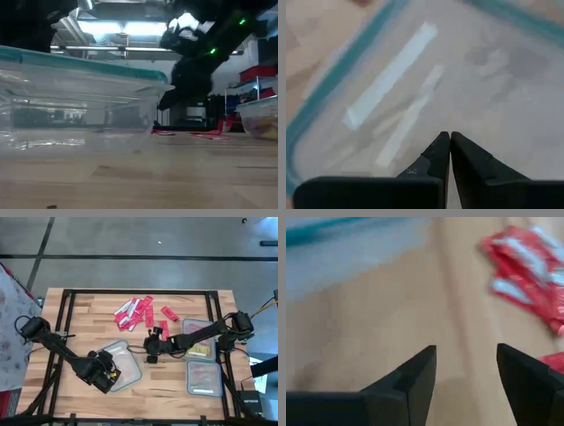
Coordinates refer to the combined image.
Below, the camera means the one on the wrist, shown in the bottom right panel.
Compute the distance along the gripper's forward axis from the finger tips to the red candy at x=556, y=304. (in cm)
approx. 14.1 cm

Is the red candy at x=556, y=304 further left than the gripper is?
no

